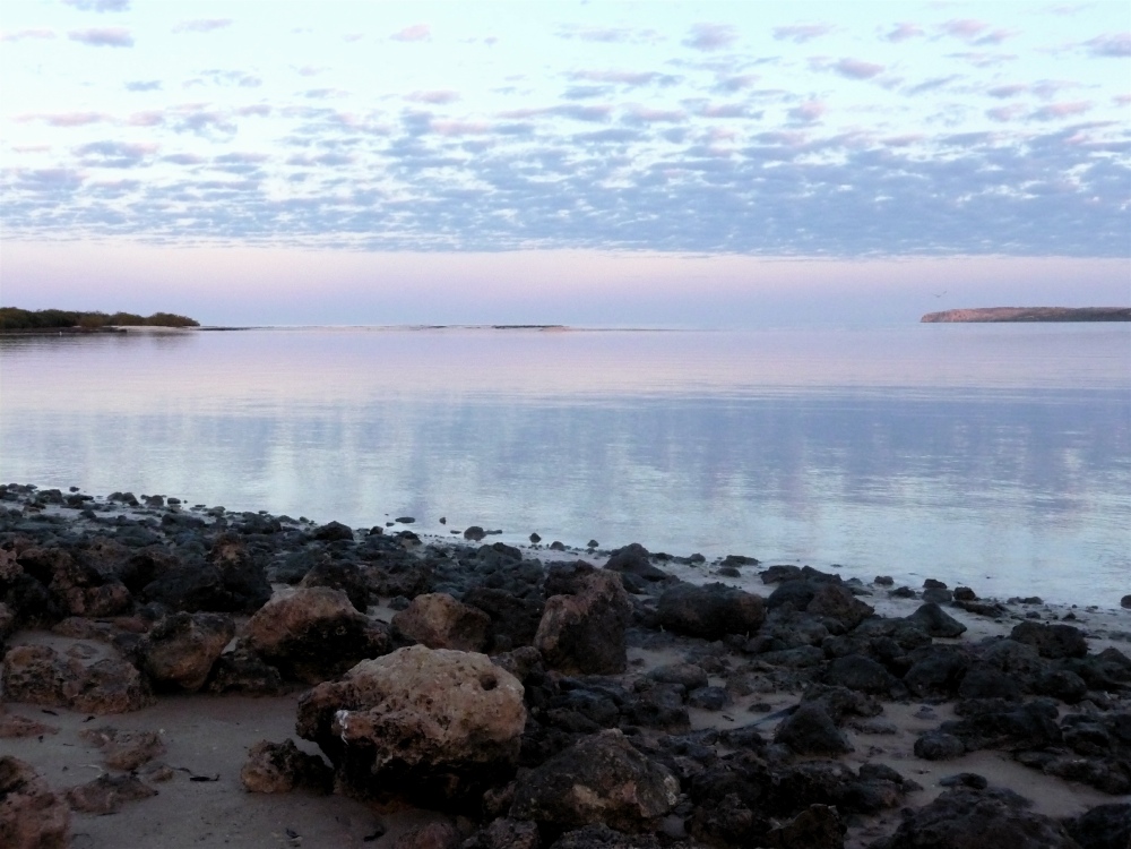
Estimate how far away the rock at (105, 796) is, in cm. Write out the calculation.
Edge pixels: (72, 809), (141, 780)
True span: about 32.2 cm
Apparent span = sqrt((141 - 72)^2 + (809 - 780)^2) = 75 px
Focal length: about 1170 px
Depth = focal length * true span / apparent span = 1170 * 32.2 / 75 = 502.3 cm
